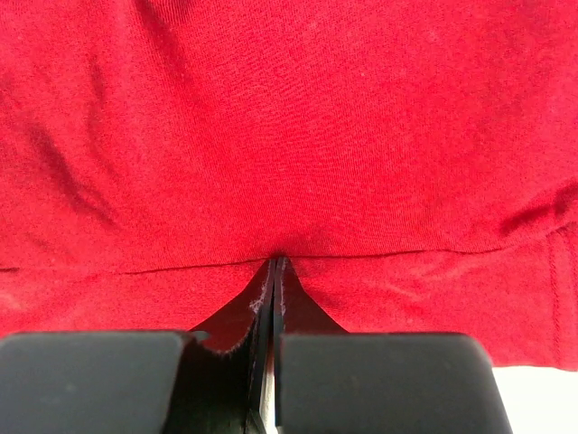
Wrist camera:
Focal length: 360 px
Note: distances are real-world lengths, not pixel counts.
How distant is point (197, 309) from point (107, 157)? -> Approximately 6.9 centimeters.
Is the camera more than 30 centimeters away from point (554, 192)? -> No.
For this image, determine the depth of point (107, 157). -> Approximately 11.8 centimeters.
i need the depth for point (420, 225) -> Approximately 12.8 centimeters.
